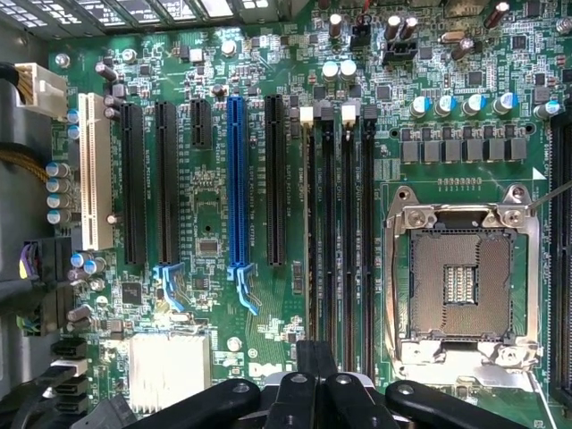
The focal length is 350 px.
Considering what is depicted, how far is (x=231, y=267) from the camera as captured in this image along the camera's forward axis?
18.7cm

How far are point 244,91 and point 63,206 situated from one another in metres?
0.126

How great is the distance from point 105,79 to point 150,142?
4.6 cm

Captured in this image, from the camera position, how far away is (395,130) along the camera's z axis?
0.185 metres

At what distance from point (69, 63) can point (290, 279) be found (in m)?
0.181

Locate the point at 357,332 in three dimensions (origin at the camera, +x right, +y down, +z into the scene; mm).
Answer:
(39, 61, 189)

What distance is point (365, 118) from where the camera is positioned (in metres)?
0.168

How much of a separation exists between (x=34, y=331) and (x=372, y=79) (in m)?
0.225

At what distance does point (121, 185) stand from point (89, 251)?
0.043m

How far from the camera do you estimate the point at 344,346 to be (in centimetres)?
19.0

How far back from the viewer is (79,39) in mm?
204

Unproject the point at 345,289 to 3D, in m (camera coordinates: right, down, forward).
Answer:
(0.032, 0.038, 0.189)

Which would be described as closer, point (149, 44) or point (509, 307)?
point (509, 307)

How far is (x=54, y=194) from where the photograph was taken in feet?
0.658

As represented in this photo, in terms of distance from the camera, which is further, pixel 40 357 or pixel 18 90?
pixel 40 357

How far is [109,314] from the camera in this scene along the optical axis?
8.21 inches

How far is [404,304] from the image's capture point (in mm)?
187

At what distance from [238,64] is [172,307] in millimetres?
143

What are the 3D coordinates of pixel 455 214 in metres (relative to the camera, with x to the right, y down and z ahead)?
(0.089, -0.002, 0.183)

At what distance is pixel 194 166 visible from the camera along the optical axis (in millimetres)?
200
